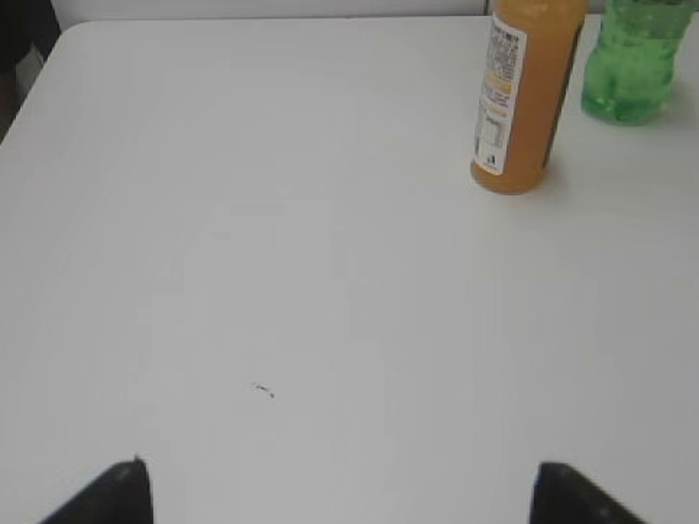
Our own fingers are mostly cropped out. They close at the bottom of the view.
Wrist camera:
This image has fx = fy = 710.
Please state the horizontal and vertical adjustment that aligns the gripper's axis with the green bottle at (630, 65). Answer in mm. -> Move 190 mm right and 69 mm up.
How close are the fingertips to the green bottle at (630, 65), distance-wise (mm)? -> About 438 mm from the green bottle at (630, 65).
